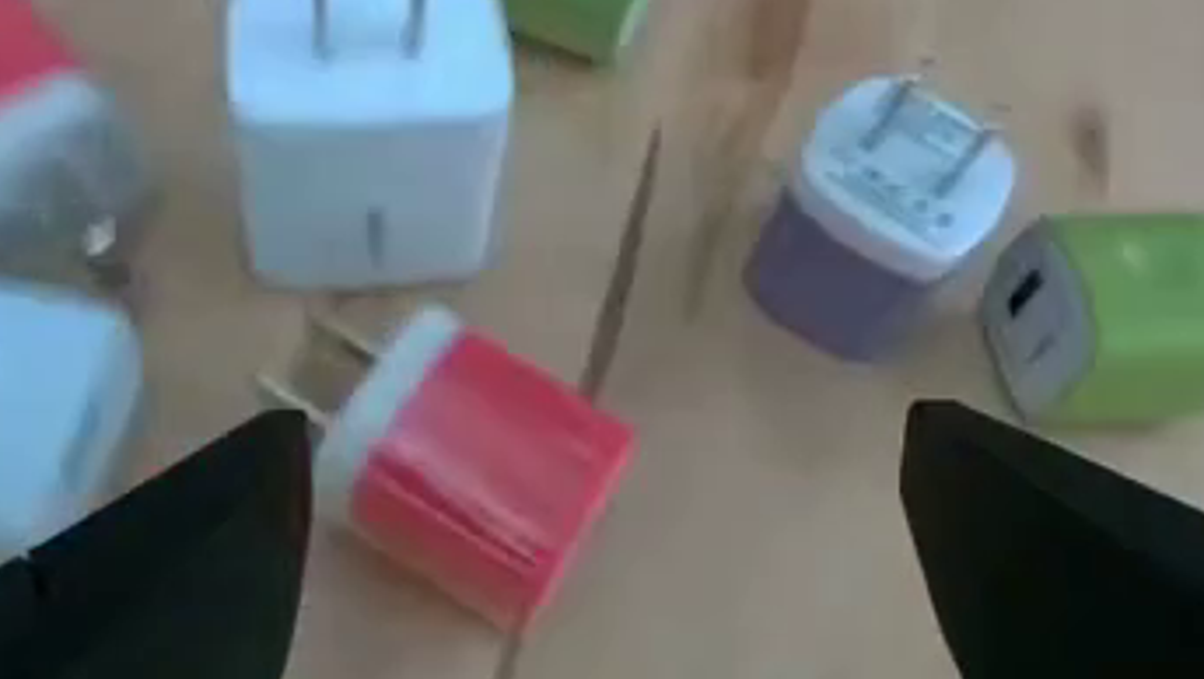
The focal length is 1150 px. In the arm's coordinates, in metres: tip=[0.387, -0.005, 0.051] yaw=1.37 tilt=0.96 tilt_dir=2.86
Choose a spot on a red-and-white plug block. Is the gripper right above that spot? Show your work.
Red-and-white plug block: pixel (467, 460)
Where the gripper would land: (559, 656)
Gap right in the image ≈ -0.015 m
Gap up in the image ≈ 0.018 m
Image right, in the arm's axes = (cos(yaw), sin(yaw)) = (cos(1.37), sin(1.37)) = (0.199, 0.980)
Image up, in the arm's axes = (-sin(yaw), cos(yaw)) = (-0.980, 0.199)
Move = gap right × image right + gap up × image up = -0.015 × (0.199, 0.980) + 0.018 × (-0.980, 0.199) = (-0.021, -0.011) m
New position = tip + move = (0.387, -0.005) + (-0.021, -0.011) = (0.366, -0.016) m
Length of the move = √((-0.021)² + (-0.011)²) = 0.024 m
Lined up (within 0.02 m)? 0.024 ≥ 0.02, so no
